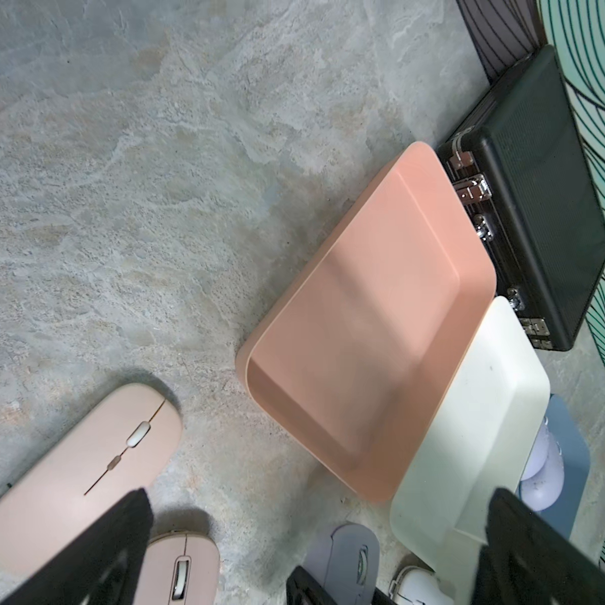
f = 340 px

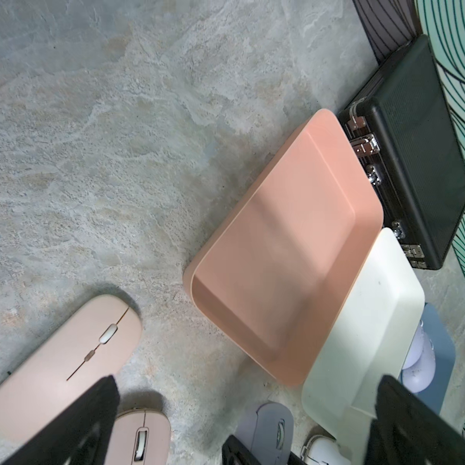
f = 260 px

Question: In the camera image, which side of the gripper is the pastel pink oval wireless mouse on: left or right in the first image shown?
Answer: Left

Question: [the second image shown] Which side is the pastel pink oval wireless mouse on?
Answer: Left

